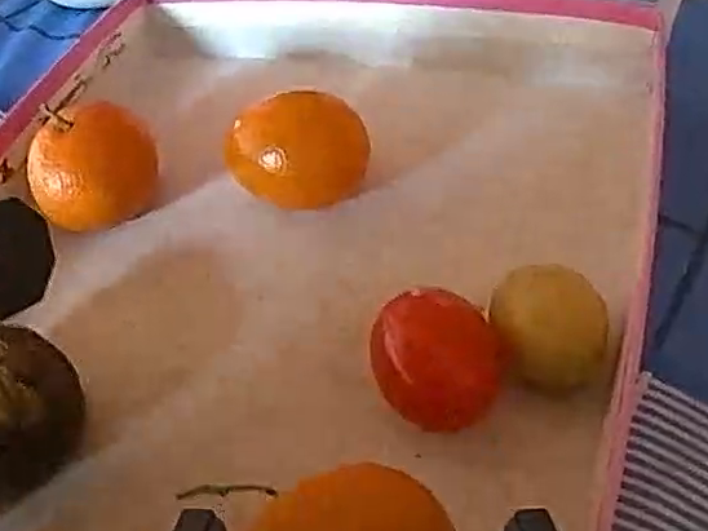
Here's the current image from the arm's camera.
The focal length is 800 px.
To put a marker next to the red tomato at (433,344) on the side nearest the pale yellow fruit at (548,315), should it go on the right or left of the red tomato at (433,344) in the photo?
right
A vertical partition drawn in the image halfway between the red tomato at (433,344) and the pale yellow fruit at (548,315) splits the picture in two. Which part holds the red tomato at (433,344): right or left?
left
